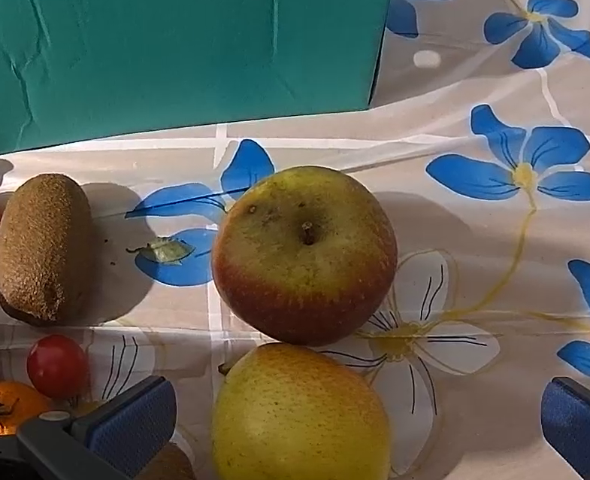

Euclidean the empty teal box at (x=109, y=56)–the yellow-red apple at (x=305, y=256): 13.3 cm
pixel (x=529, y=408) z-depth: 22.1 cm
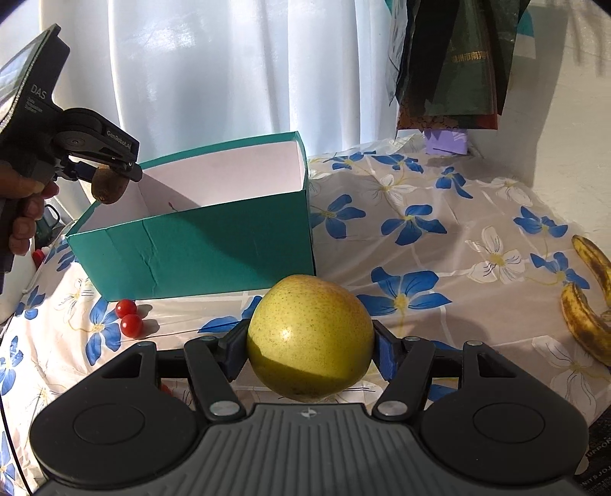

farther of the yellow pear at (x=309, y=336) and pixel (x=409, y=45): pixel (x=409, y=45)
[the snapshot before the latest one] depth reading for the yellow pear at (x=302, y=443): 16.5 cm
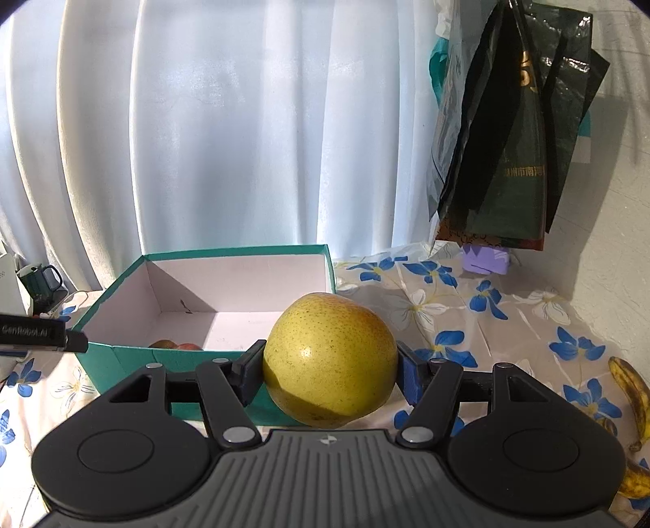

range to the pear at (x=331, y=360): 9.8 cm
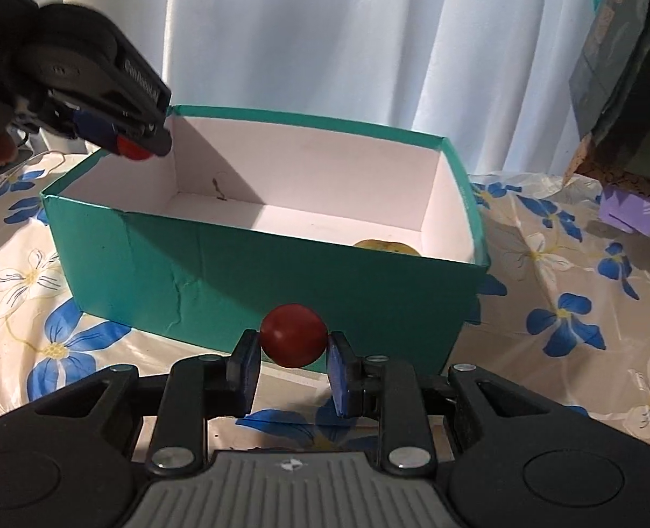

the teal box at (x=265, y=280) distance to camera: 22.3 cm
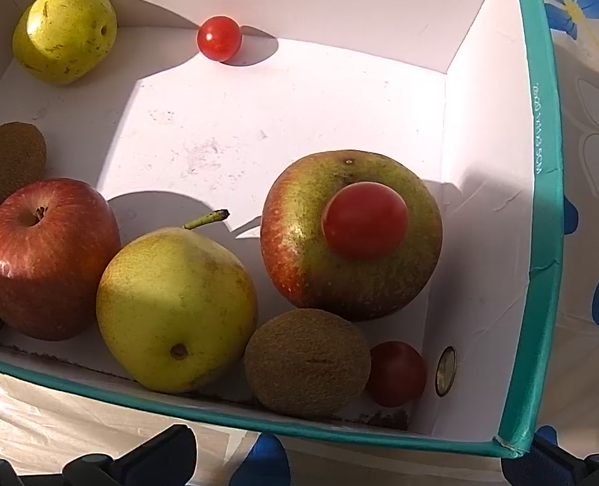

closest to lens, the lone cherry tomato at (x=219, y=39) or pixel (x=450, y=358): pixel (x=450, y=358)
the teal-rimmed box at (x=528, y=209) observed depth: 12.8 cm
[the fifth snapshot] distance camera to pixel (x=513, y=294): 12.5 cm
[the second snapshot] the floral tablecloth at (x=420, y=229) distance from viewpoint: 36.1 cm
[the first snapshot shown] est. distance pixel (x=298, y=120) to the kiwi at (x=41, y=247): 14.8 cm
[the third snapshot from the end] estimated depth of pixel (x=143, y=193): 43.7 cm
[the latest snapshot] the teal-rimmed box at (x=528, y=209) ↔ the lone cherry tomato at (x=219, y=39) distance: 18.4 cm
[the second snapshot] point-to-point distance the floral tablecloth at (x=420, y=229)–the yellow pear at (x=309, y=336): 30.9 cm
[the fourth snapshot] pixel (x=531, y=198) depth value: 52.6 cm
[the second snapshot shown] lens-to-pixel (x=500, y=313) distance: 24.2 cm
